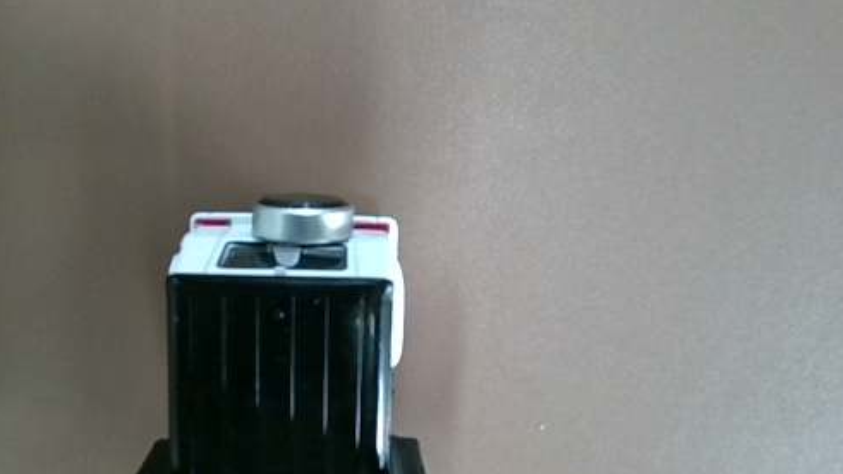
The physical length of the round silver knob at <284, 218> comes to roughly 0.8 inches.
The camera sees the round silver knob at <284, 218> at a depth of 5.1 inches.
